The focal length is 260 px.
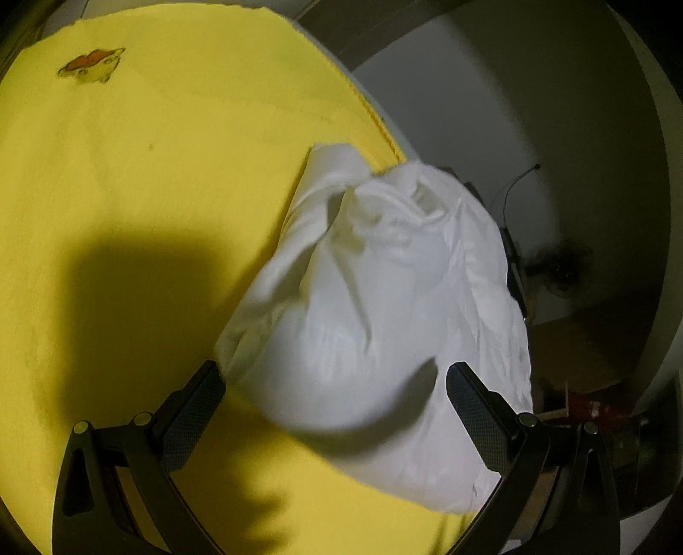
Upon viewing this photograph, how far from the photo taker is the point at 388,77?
119.7 cm

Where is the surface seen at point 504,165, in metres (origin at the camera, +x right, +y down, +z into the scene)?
(1.053, -0.766, 1.283)

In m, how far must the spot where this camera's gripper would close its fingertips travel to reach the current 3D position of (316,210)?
0.081

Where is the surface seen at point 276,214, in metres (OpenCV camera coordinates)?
(-0.035, -0.042, 0.146)

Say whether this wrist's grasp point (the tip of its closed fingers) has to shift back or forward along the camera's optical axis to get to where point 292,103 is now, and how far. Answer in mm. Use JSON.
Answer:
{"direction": "forward", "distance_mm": 55}

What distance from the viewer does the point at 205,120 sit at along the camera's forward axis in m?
0.120

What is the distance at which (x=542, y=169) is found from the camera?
45.74 inches

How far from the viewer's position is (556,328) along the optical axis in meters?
1.876

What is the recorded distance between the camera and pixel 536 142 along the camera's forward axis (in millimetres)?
1071

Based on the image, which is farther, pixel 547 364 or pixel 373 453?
pixel 547 364

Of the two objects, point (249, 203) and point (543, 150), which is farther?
point (543, 150)

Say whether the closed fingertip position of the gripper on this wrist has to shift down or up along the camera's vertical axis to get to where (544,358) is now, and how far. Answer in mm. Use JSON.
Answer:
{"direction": "down", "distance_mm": 625}

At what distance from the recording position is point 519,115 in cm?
101.5

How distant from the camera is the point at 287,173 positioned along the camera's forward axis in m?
0.158

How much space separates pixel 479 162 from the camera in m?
1.352

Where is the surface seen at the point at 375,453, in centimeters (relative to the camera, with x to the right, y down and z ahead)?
(1.9, 8.1, 10.9)

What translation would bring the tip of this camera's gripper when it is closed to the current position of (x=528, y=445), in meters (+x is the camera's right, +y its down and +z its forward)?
(0.054, 0.010, -0.082)

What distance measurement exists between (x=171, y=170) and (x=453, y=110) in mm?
1665

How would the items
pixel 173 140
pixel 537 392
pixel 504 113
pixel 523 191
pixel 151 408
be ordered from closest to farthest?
pixel 151 408 → pixel 173 140 → pixel 504 113 → pixel 523 191 → pixel 537 392

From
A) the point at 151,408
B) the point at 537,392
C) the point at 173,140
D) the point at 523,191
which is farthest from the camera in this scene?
the point at 537,392

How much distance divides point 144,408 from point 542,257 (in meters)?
2.238

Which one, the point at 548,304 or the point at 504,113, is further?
the point at 548,304

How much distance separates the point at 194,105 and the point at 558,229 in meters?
2.100

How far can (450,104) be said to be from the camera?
1.177 m

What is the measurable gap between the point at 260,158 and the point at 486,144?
1.668m

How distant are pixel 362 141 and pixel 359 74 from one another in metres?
1.524
